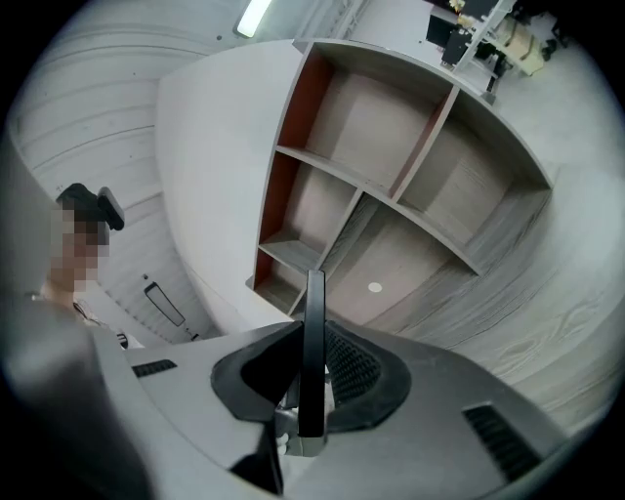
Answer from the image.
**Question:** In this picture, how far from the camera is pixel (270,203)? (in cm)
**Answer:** 40.3 cm

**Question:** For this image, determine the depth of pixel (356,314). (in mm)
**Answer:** 649 mm

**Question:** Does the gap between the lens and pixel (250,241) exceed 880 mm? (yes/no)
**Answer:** no

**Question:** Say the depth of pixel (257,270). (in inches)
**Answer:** 22.4 in

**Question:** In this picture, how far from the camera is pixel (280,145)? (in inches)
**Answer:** 11.3 in

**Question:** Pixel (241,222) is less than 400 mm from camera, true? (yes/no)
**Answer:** no

